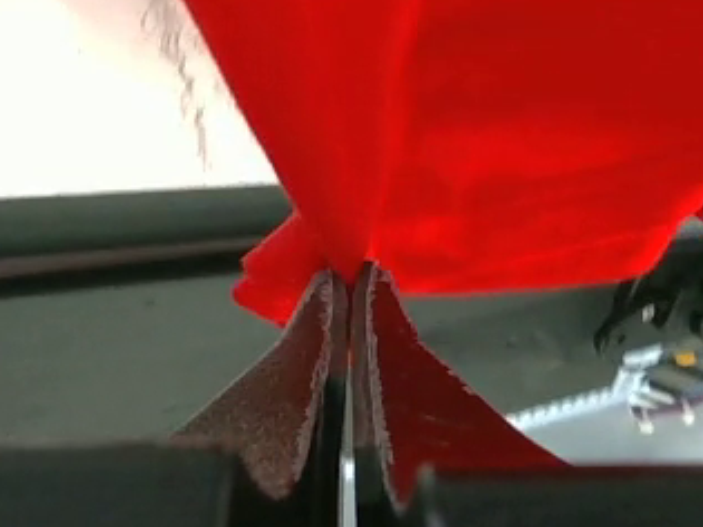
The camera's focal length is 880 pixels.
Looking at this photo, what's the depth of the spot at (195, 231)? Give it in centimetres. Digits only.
30.5

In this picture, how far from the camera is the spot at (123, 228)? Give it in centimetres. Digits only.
28.8

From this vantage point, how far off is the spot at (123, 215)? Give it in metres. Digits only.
0.284

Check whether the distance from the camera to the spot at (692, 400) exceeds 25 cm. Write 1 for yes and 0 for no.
1

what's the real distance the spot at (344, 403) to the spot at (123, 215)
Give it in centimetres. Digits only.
20.5

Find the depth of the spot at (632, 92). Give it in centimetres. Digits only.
23.4

